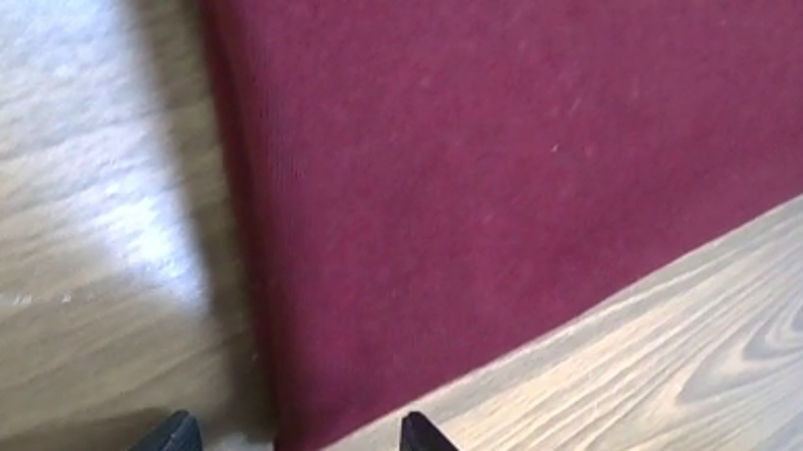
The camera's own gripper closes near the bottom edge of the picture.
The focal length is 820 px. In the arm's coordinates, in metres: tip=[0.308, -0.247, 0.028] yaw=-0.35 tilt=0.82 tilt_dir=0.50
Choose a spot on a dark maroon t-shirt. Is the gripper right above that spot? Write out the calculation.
Dark maroon t-shirt: at (552, 90)
Where the gripper would land: (255, 406)
Offset right in the picture ~ 0.069 m
Offset up in the picture ~ 0.059 m
Picture right, in the arm's axes = (cos(yaw), sin(yaw)) = (cos(-0.35), sin(-0.35)) = (0.939, -0.343)
Picture up, in the arm's axes = (-sin(yaw), cos(yaw)) = (0.343, 0.939)
Move = offset right * picture right + offset up * picture up = 0.069 * (0.939, -0.343) + 0.059 * (0.343, 0.939) = (0.085, 0.032) m
Target = tip + move = (0.308, -0.247) + (0.085, 0.032) = (0.393, -0.215) m
Length of the move = sqrt(0.085**2 + 0.032**2) = 0.091 m
Lined up (within 0.02 m)? 0.091 >= 0.02, so no
